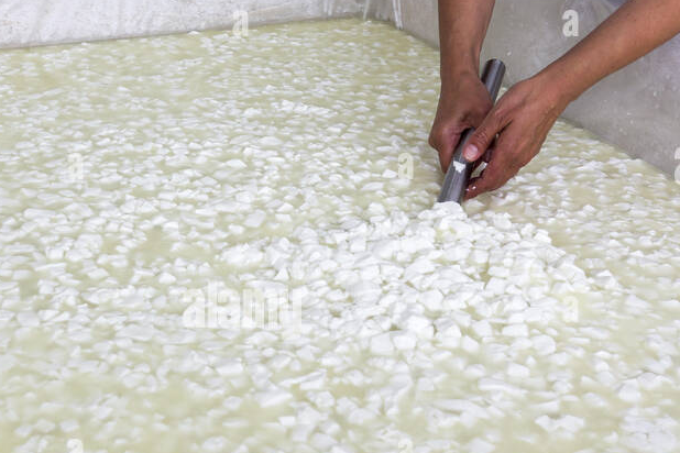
(1) Set the gripper width for the stainless steel tool at (460, 163): how wide is it in feet?
Solution: 0.1 feet
(2) How far is the stainless steel tool at (460, 163) from me, looking through this camera?
[A] 7.8 feet [B] 2.4 feet [C] 4.3 feet
Solution: C
